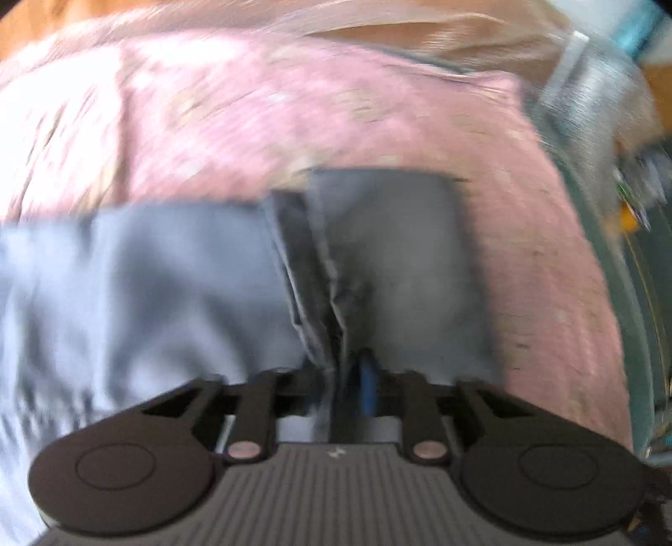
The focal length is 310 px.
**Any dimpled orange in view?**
no

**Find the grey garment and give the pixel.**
(x=168, y=286)

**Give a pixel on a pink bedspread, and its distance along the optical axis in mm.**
(x=294, y=109), 272 mm

